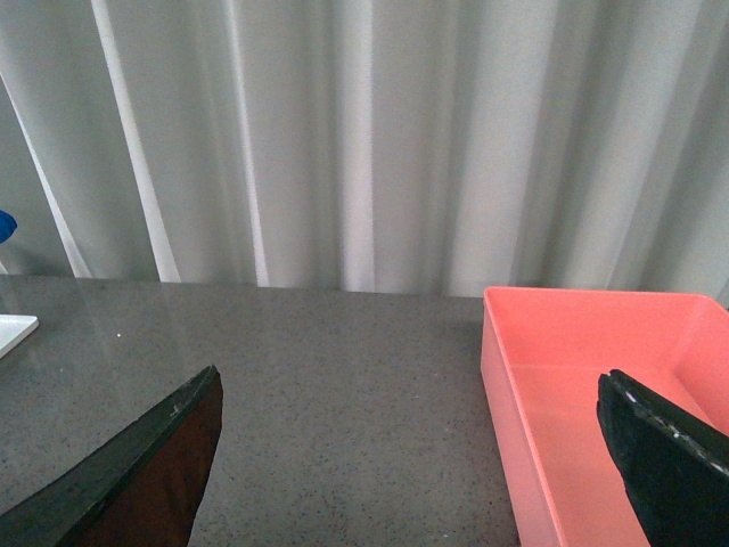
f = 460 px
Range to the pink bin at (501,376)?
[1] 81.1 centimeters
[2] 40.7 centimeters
2
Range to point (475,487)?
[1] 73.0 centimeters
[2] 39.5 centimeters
2
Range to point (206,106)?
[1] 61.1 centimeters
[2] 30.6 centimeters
1
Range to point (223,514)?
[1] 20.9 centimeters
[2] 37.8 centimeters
2
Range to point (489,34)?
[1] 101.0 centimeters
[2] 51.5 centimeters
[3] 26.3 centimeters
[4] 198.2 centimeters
2
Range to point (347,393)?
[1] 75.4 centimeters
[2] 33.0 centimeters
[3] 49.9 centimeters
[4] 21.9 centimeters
3
